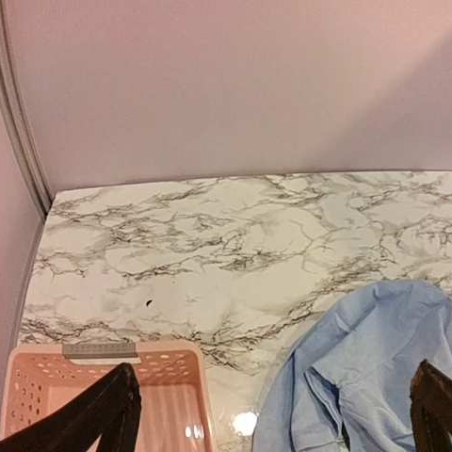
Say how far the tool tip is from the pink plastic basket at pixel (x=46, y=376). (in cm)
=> 34.0 centimeters
